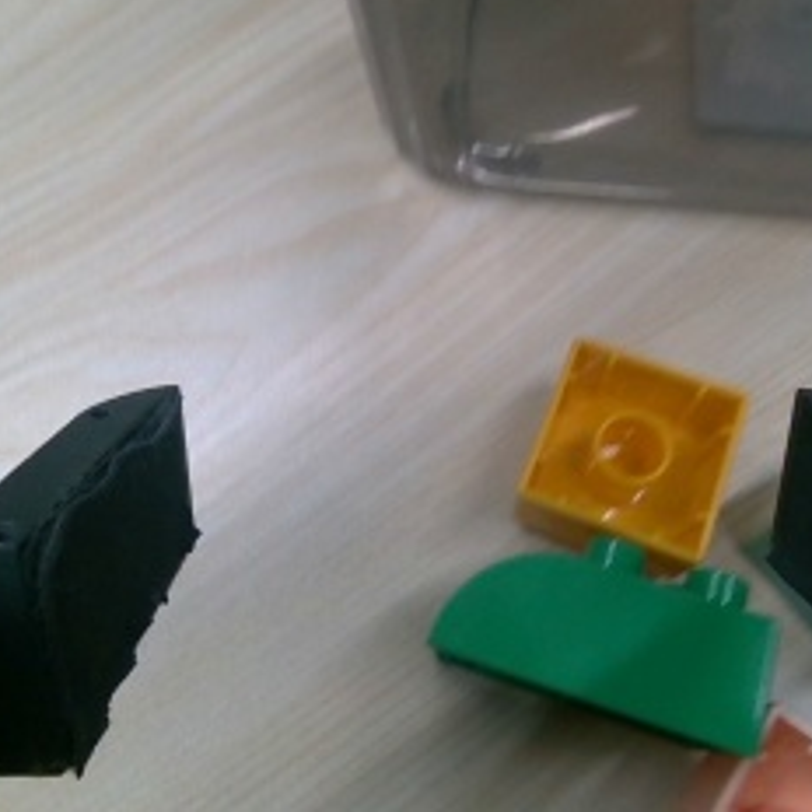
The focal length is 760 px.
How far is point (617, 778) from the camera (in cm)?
13.1
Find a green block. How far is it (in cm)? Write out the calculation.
Position in the image: (649, 649)
Edges: (472, 578), (767, 677)
Apparent size = √((767 - 472)² + (677 - 578)²) = 311 px
Actual size ≈ 4.4 cm
Distance from the camera = focal length × actual size / apparent size = 760 × 4.4 / 311 = 10.8 cm
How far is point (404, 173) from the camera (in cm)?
18.3
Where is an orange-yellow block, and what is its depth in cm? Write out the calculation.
Position in the image: (635, 449)
Edges: (545, 432), (721, 490)
Apparent size = √((721 - 545)² + (490 - 432)²) = 185 px
Actual size ≈ 3.2 cm
Distance from the camera = focal length × actual size / apparent size = 760 × 3.2 / 185 = 13.1 cm
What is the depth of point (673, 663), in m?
0.108
